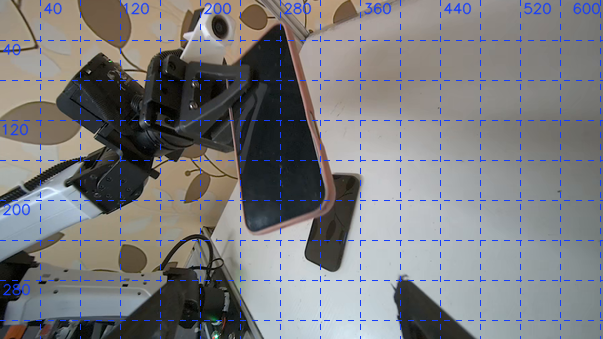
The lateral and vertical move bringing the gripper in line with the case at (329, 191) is 2.7 cm right and 1.1 cm up.
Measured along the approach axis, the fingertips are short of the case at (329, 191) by 5.6 cm.
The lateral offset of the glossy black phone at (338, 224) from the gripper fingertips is 8.7 cm right.
